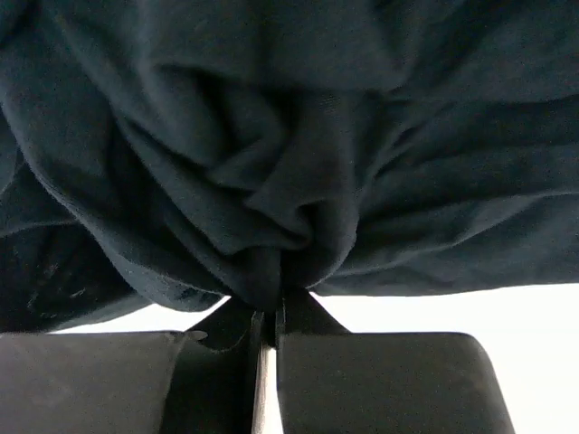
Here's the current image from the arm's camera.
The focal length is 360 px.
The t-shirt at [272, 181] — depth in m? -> Estimated at 0.102 meters.
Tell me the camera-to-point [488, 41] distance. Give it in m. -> Close to 0.099 meters.
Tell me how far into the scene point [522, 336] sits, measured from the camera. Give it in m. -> Around 0.161 meters.
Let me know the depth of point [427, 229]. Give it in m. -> The camera is 0.130 meters from point [427, 229].
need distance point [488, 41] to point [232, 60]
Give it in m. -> roughly 0.071 meters
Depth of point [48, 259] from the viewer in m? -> The camera is 0.139 meters from point [48, 259].
